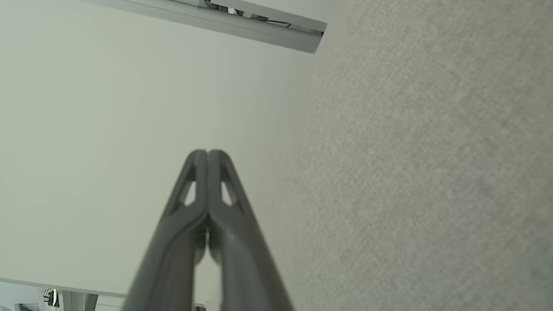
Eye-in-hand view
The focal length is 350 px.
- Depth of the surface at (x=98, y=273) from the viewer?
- Close to 103.1 centimeters.
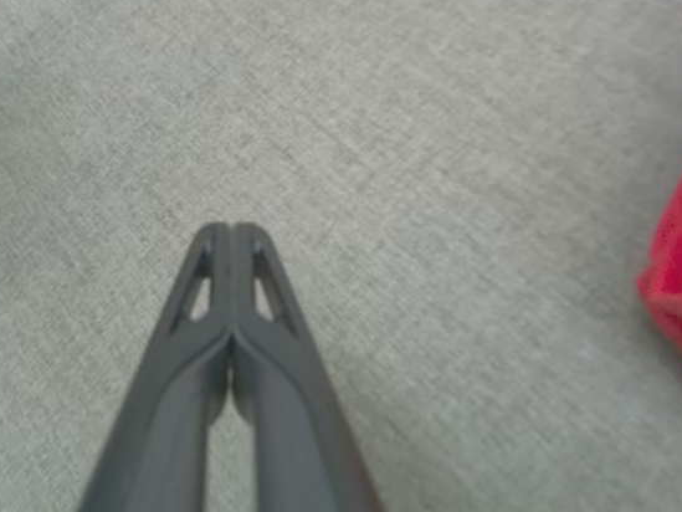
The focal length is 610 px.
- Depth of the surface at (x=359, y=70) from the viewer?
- Close to 17.3 centimeters.
